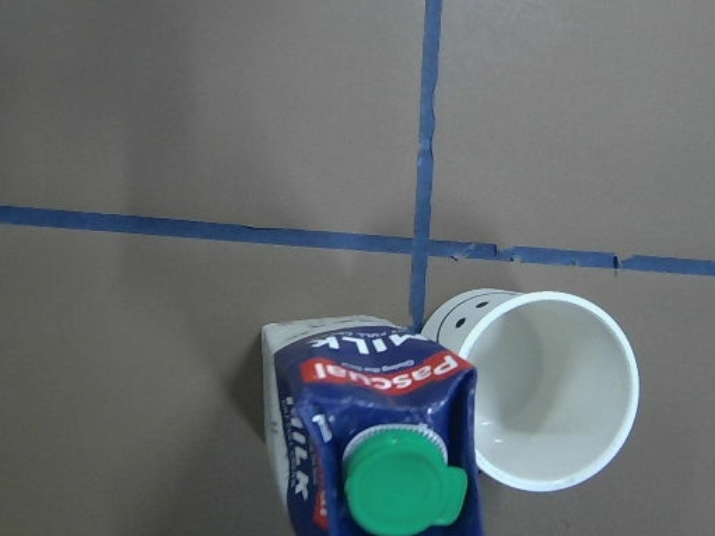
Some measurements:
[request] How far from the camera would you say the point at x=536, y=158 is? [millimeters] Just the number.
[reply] 399
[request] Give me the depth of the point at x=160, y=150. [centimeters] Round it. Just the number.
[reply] 36
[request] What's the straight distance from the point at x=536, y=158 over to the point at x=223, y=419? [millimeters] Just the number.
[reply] 242
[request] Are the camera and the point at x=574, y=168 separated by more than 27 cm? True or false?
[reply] true
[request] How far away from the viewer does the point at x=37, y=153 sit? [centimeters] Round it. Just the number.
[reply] 35
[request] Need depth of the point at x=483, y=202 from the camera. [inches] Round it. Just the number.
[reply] 16
